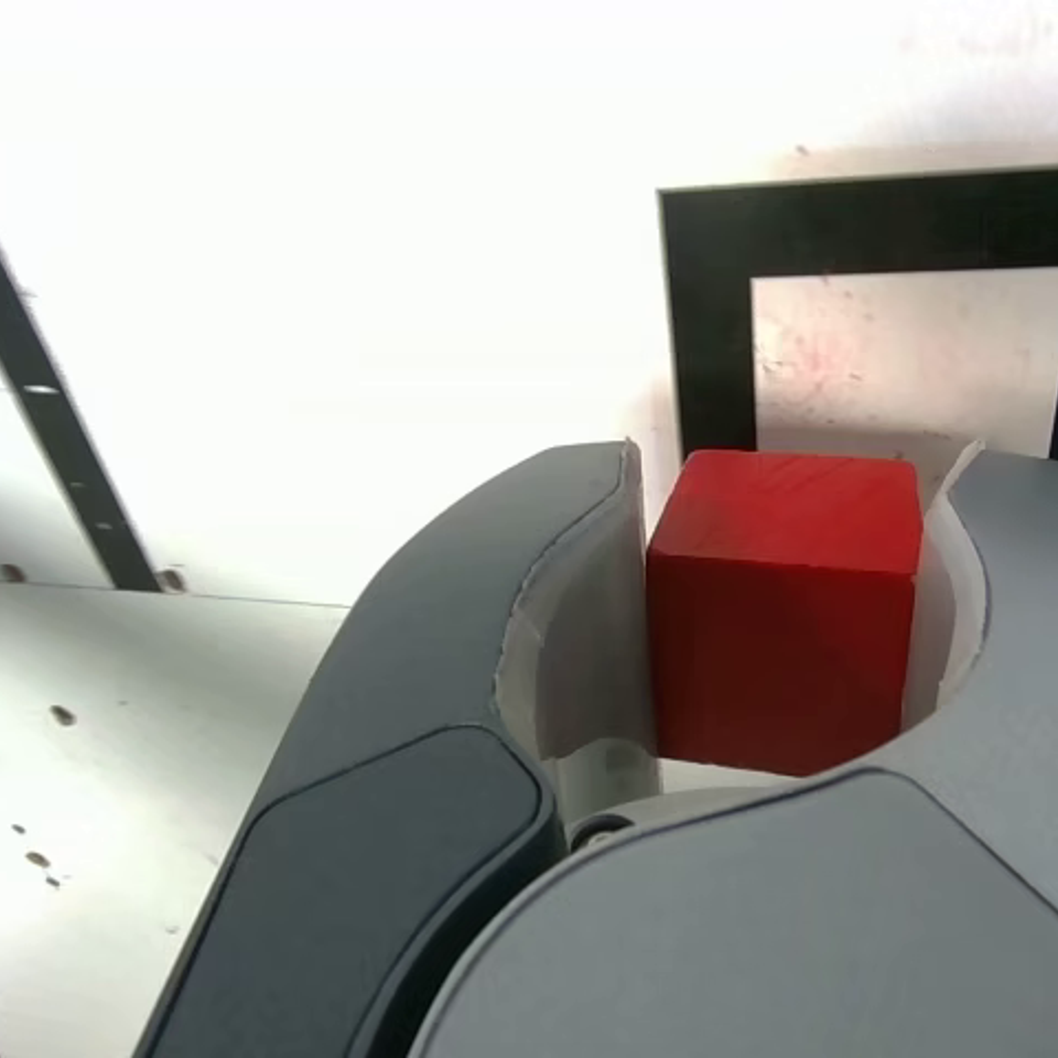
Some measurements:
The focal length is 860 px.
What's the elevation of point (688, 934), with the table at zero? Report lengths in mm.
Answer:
145 millimetres
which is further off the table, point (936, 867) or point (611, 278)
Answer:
point (936, 867)
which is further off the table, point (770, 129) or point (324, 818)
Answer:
point (324, 818)
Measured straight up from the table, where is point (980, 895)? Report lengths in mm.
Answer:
139 millimetres
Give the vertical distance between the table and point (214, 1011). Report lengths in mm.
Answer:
153 millimetres
